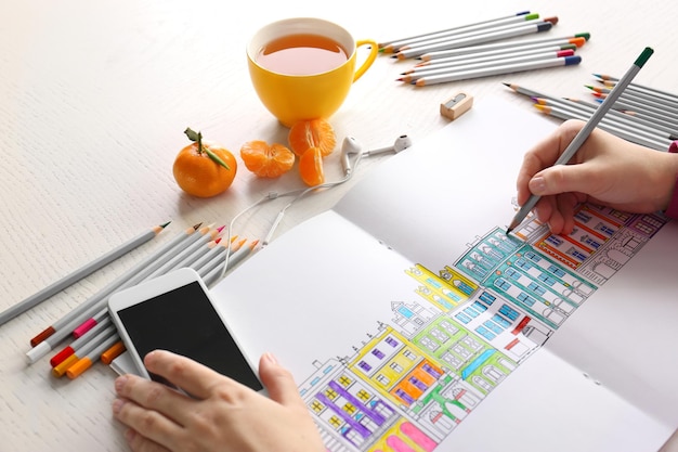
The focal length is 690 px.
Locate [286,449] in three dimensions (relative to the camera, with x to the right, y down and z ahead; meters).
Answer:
(-0.04, 0.17, 0.54)

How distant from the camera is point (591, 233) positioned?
0.75m

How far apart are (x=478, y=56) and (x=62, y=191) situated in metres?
0.58

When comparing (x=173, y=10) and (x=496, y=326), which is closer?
(x=496, y=326)

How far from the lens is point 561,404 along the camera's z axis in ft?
1.91

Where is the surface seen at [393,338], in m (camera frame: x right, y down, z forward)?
(0.05, 0.10, 0.64)

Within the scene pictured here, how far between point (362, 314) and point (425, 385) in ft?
0.31

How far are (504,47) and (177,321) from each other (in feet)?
2.06

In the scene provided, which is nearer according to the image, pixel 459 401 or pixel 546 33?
pixel 459 401

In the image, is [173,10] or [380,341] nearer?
[380,341]

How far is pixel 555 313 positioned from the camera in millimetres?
660

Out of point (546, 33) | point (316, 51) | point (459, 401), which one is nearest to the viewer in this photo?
point (459, 401)

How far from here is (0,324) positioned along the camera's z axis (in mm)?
667

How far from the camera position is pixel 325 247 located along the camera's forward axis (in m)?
0.73

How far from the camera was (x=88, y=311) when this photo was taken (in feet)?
2.16

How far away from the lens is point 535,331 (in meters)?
0.65

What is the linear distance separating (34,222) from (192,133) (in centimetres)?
20

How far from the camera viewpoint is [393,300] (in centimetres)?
67

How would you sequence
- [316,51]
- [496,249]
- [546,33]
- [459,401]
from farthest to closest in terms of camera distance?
[546,33], [316,51], [496,249], [459,401]

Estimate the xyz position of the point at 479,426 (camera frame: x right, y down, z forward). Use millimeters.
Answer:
(116, 165, 571)

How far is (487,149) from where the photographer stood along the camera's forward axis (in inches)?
33.2

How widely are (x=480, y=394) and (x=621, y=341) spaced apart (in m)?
0.15

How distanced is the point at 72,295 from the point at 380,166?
1.21ft
